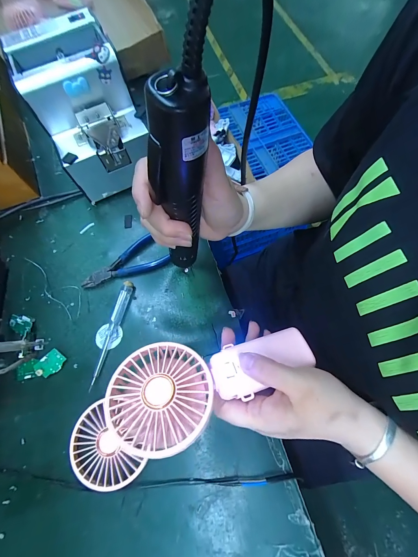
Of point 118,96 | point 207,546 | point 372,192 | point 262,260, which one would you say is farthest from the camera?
point 262,260

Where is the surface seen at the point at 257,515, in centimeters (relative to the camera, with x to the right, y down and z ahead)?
(5.0, 24.2, 25.3)

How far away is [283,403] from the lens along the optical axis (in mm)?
207

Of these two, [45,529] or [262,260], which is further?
[262,260]

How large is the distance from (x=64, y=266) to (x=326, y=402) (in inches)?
14.47

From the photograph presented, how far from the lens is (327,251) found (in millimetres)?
251

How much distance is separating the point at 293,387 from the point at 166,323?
0.606 feet

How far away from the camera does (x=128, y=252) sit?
36.7cm

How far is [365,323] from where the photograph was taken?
215 mm

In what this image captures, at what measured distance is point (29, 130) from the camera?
471mm

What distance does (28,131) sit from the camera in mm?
471

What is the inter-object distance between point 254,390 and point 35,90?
0.41 m

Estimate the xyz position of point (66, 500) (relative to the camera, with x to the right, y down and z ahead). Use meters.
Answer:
(-0.149, 0.233, 0.266)

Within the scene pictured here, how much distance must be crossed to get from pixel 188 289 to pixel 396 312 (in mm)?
237

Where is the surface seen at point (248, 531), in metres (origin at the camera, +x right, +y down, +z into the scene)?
(0.040, 0.253, 0.248)

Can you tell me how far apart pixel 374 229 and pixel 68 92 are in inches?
14.93

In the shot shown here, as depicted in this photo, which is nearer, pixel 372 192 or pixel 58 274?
pixel 372 192

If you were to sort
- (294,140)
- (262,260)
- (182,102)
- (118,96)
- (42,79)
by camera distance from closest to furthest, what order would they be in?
1. (182,102)
2. (42,79)
3. (118,96)
4. (262,260)
5. (294,140)

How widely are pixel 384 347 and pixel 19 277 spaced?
0.45 meters

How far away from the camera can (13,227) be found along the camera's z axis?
0.40 meters

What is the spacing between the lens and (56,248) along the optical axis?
0.38m

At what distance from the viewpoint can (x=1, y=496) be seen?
0.889 ft
